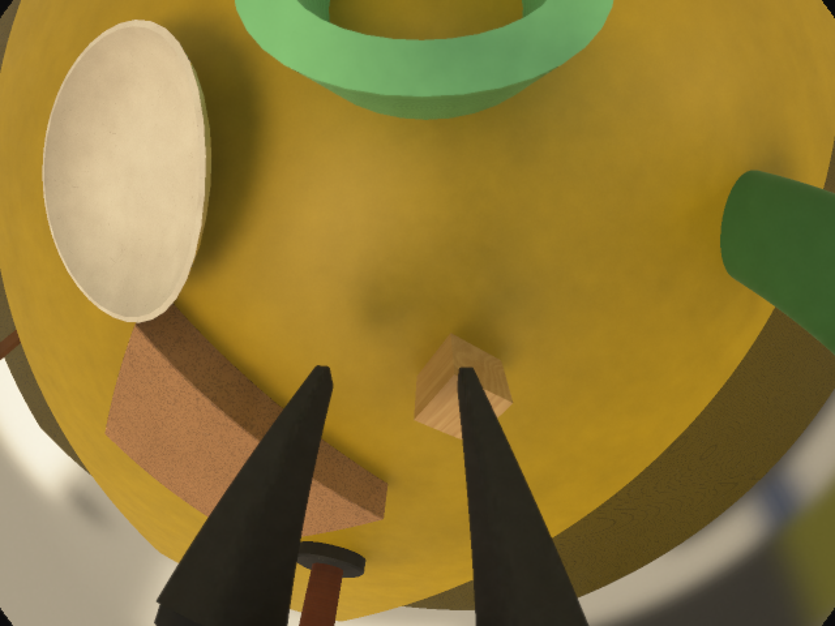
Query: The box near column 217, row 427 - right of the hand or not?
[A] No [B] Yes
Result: A
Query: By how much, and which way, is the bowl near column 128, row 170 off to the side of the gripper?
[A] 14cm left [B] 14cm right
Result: A
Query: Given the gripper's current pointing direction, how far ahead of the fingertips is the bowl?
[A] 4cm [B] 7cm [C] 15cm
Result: A
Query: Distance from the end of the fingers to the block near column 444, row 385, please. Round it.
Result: 2cm.
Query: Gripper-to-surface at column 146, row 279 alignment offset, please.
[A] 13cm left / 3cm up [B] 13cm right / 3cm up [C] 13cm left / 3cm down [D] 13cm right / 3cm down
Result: A
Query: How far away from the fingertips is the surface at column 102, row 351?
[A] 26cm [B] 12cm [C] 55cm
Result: A
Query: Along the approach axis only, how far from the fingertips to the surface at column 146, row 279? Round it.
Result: 2cm.
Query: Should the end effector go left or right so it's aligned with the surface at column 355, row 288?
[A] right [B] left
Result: B
